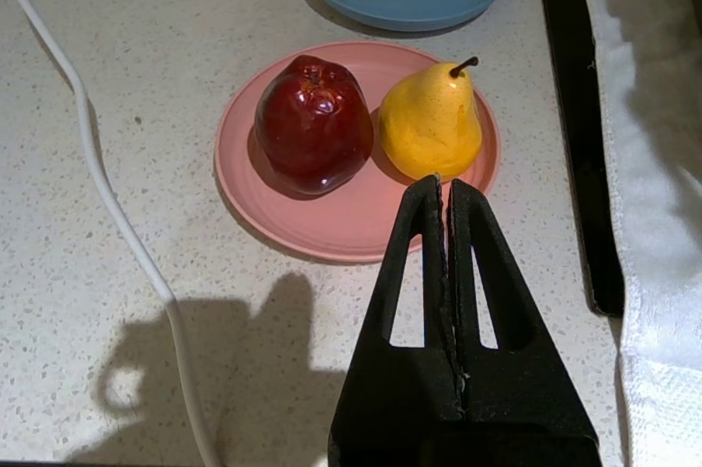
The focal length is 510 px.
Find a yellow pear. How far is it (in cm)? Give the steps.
Pixel: (430, 125)
Opposite edges: (379, 121), (477, 116)
Size in pixels = sqrt((477 - 379)^2 + (121 - 116)^2) = 98 px
Physical size ≈ 6.8 cm
Depth = focal length * physical size / size in pixels = 510 * 6.8 / 98 = 35.4 cm
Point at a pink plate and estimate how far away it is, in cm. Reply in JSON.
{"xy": [334, 226], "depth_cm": 36.1}
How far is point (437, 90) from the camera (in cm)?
31.5
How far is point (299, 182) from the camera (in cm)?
34.3
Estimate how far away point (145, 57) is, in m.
0.455
